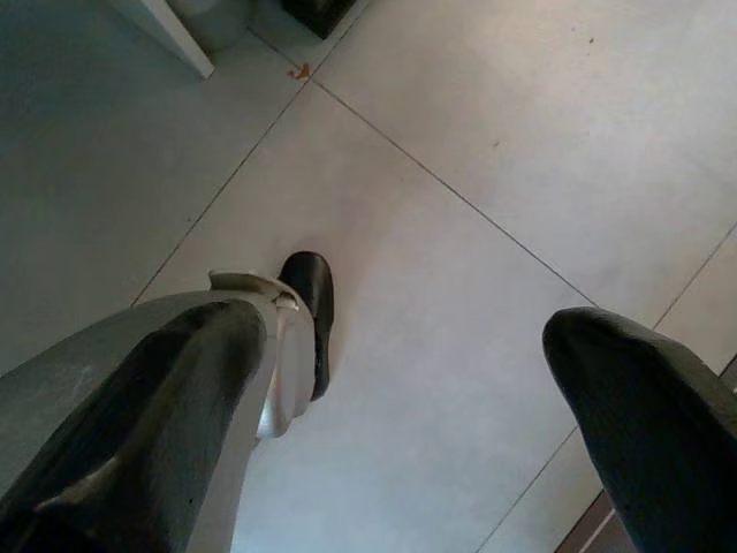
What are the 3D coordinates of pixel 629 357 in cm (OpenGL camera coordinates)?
(4.2, -1.4, -7.5)

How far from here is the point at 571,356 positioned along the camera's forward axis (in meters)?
0.094

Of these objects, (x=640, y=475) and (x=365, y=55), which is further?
(x=365, y=55)

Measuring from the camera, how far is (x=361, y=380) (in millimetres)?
626

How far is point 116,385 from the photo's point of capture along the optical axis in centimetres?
6.5

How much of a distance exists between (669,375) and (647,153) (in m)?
0.655

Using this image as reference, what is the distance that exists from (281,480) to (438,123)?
525 millimetres

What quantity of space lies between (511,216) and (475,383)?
22.8 cm

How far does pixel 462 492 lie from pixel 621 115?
54.8 centimetres

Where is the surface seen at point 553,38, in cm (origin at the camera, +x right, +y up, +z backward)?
(23.8, 30.5, -60.1)

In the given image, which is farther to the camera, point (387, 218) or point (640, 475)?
point (387, 218)

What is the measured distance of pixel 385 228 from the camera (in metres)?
0.615

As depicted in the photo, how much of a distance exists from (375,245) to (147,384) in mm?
555

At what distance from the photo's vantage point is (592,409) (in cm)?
8.7

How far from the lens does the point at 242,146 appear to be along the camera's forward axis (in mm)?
610

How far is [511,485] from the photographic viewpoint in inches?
24.96

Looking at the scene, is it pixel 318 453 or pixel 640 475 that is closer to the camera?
pixel 640 475

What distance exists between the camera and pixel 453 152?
2.000 ft

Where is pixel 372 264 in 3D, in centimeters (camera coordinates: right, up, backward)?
(0.3, 1.1, -61.8)

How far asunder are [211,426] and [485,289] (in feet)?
1.861

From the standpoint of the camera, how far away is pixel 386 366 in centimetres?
62.5
